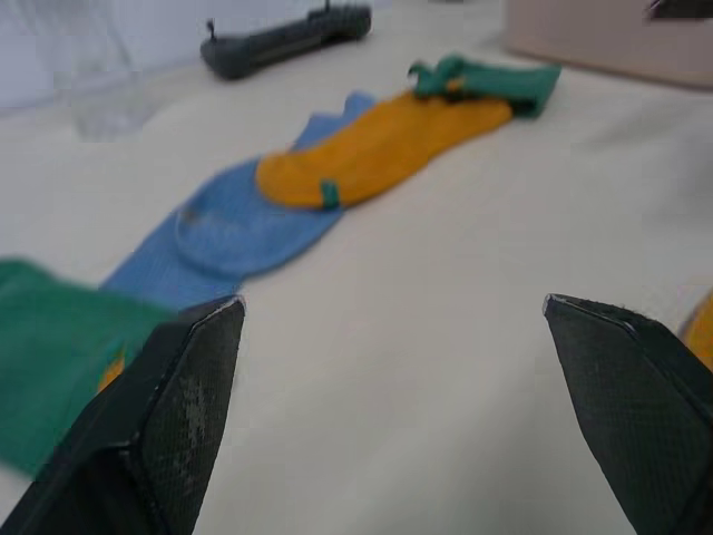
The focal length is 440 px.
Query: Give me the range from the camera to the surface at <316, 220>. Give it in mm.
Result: Maybe 246 millimeters.
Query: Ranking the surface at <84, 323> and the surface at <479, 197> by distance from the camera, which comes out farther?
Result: It would be the surface at <479, 197>.
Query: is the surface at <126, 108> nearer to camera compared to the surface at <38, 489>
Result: No
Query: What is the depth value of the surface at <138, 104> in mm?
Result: It's roughly 396 millimeters from the lens.
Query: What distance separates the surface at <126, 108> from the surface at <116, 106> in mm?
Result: Roughly 8 millimeters.
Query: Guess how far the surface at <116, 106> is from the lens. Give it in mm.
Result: The surface at <116, 106> sits about 383 millimeters away.
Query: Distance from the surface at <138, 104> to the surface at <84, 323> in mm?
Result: Somewhere around 279 millimeters.
